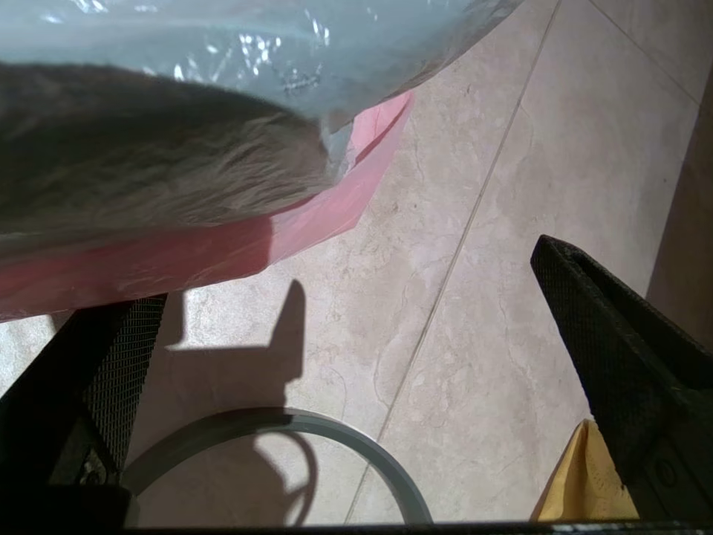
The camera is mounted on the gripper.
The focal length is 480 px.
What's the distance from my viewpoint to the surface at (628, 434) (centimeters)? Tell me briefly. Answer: The depth of the surface at (628, 434) is 9.1 cm.
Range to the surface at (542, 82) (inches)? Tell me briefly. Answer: Looking through the camera, the surface at (542, 82) is about 18.7 in away.
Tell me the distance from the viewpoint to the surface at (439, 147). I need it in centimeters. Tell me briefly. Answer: The estimated depth of the surface at (439, 147) from the camera is 41.1 cm.
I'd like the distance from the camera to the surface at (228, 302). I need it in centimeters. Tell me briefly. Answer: The depth of the surface at (228, 302) is 31.3 cm.
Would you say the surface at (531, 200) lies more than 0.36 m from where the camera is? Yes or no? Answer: Yes.
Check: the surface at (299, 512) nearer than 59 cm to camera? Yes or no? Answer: Yes.
